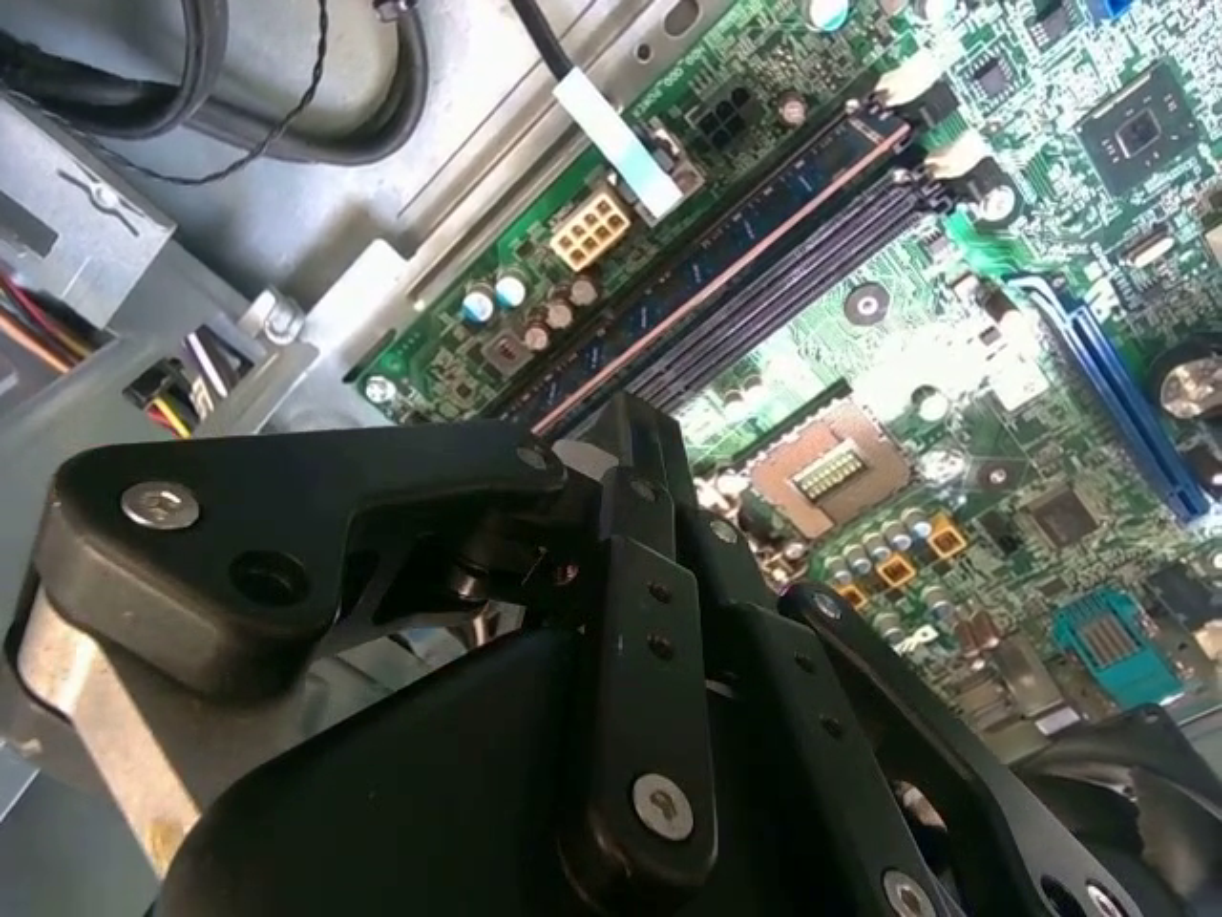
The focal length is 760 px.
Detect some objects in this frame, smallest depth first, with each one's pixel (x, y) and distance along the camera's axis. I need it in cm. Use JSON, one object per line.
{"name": "black RAM module", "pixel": [749, 239], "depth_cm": 16.3}
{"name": "thick black cable", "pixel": [63, 88], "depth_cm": 16.4}
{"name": "thick black cable", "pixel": [157, 109], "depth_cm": 16.8}
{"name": "green circuit board", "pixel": [1106, 134], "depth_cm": 18.0}

